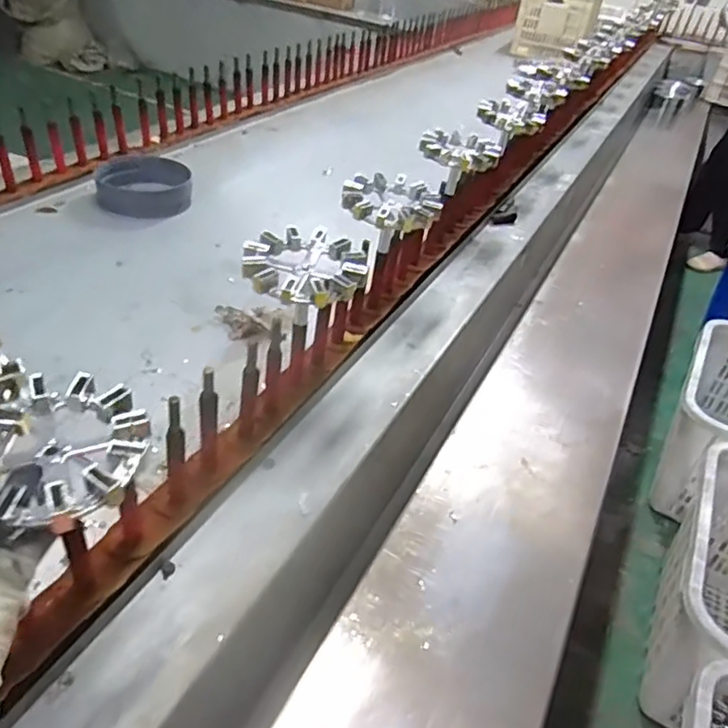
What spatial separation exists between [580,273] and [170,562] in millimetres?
1141

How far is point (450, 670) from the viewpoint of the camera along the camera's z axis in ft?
2.256

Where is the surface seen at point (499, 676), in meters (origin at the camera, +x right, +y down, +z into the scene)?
(0.152, 0.351, 0.687)

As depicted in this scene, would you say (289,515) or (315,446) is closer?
(289,515)

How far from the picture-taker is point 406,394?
2.560 feet

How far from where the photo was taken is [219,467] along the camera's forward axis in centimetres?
62.7

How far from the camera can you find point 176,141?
1264 millimetres

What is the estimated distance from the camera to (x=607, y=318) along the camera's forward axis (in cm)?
127.7

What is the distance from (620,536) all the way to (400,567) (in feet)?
3.624

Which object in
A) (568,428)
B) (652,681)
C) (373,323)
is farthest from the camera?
(652,681)

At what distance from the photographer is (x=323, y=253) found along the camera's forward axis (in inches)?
25.80

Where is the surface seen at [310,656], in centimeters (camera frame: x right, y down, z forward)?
(-6.0, 32.8, 68.8)

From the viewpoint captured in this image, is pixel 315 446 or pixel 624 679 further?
pixel 624 679

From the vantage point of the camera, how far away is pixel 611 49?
1.615m

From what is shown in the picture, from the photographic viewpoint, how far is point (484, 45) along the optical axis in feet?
7.528

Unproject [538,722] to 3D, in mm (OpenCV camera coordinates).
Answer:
(185, 381, 650)

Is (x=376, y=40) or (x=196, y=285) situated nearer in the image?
(x=196, y=285)

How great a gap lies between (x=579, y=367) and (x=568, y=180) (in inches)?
18.40

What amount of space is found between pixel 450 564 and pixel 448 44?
197.3 centimetres

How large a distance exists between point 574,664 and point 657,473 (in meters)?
0.562

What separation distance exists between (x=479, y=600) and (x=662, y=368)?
5.588ft

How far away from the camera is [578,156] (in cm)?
149.4

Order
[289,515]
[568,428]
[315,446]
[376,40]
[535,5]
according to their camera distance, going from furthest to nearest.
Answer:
[535,5], [376,40], [568,428], [315,446], [289,515]
